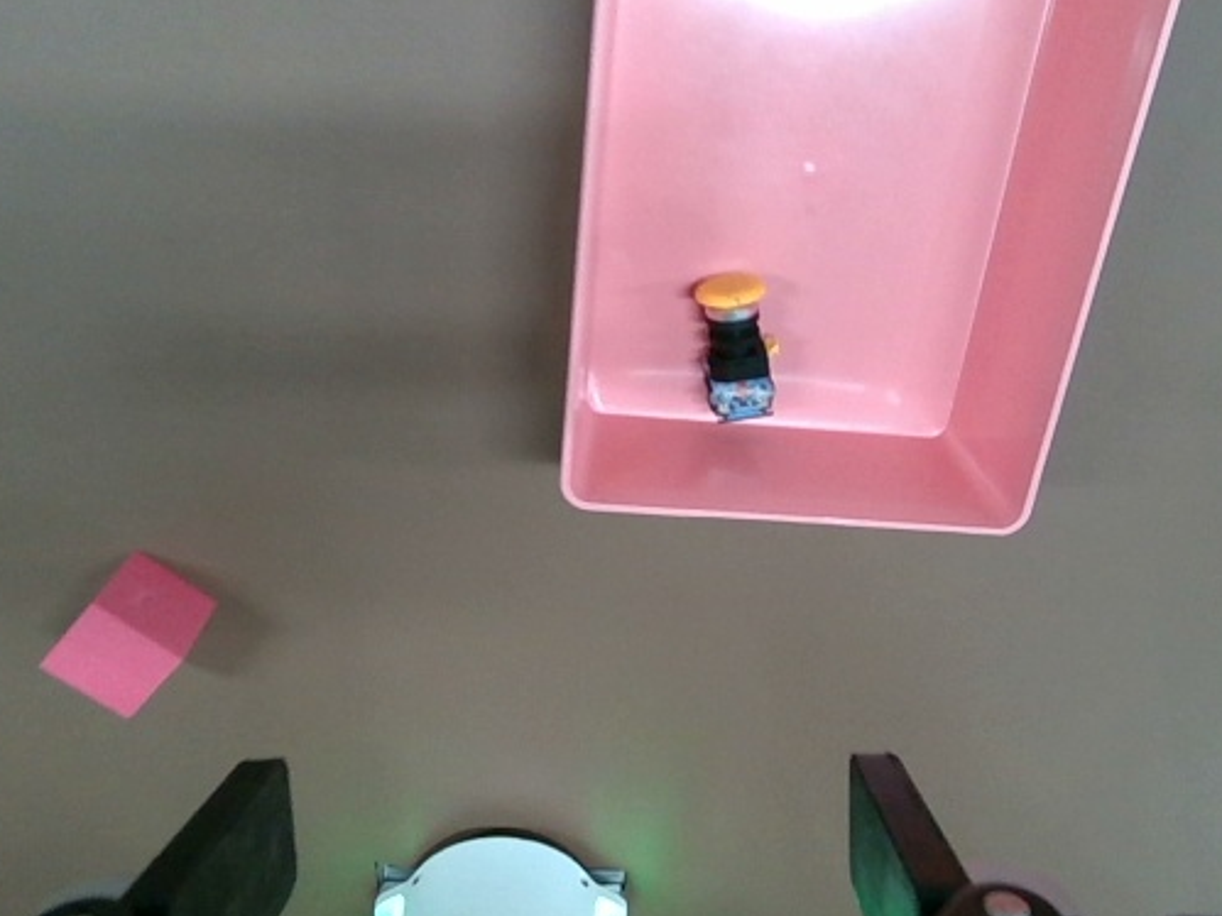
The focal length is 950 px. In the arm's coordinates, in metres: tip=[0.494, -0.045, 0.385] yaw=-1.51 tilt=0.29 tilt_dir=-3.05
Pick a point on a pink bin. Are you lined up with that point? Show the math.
Pink bin: at (877, 47)
Spot straight below the gripper: (599, 253)
Error right in the picture ≈ 0.146 m
Error up in the picture ≈ 0.105 m
Picture right, in the arm's axes = (cos(yaw), sin(yaw)) = (cos(-1.51), sin(-1.51)) = (0.061, -0.998)
Picture up, in the arm's axes = (-sin(yaw), cos(yaw)) = (0.998, 0.061)
Move = error right × picture right + error up × picture up = 0.146 × (0.061, -0.998) + 0.105 × (0.998, 0.061) = (0.114, -0.139) m
Goal = tip + move = (0.494, -0.045) + (0.114, -0.139) = (0.608, -0.184) m
Distance to move = √(0.114² + (-0.139)²) = 0.180 m
Lined up (within 0.02 m)? 0.180 ≥ 0.02, so no
